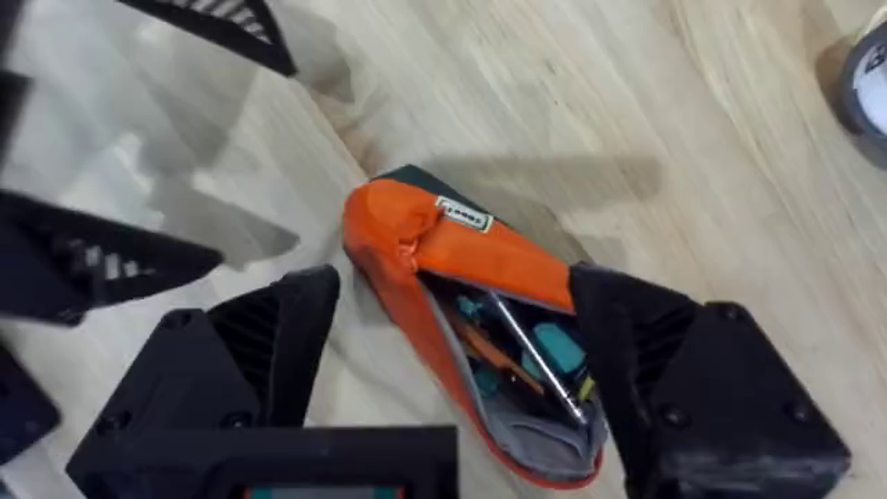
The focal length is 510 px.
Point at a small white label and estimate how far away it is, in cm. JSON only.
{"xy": [460, 214], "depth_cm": 31.1}
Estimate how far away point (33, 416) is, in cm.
36.4
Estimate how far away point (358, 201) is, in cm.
30.3
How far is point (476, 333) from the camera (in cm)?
32.4
